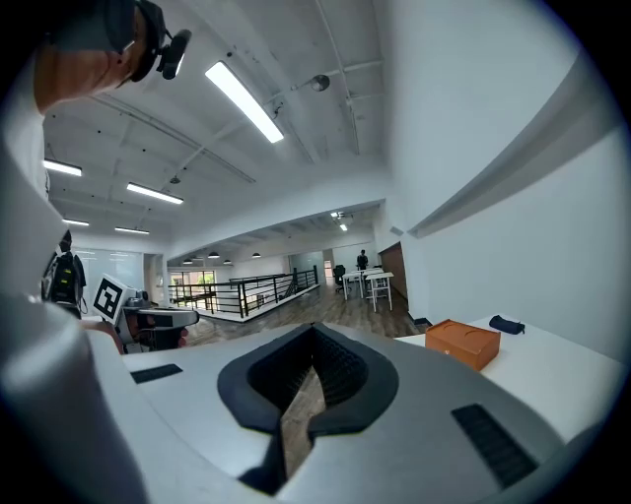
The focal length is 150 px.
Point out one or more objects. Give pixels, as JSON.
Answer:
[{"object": "orange box", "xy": [462, 343]}]

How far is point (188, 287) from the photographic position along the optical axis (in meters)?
4.03

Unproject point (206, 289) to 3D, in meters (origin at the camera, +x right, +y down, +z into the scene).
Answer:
(-3.314, 1.263, 3.981)

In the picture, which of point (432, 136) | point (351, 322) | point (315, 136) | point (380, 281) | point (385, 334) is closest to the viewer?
point (432, 136)

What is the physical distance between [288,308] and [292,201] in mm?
2938

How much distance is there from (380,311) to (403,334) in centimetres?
110.7

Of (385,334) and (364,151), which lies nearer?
(385,334)

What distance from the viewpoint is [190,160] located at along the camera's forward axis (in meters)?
2.20

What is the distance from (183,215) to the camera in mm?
4295

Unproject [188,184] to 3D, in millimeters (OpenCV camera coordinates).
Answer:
(-3078, -1614, 2883)

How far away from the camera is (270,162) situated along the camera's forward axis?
2804 mm

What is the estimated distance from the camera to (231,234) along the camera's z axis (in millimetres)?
3409

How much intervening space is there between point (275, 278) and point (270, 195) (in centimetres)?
240.7

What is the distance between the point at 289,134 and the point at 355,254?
4.18 metres

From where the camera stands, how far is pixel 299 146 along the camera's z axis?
7.928 feet

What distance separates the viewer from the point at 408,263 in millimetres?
2128

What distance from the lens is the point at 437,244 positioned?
1.44 meters
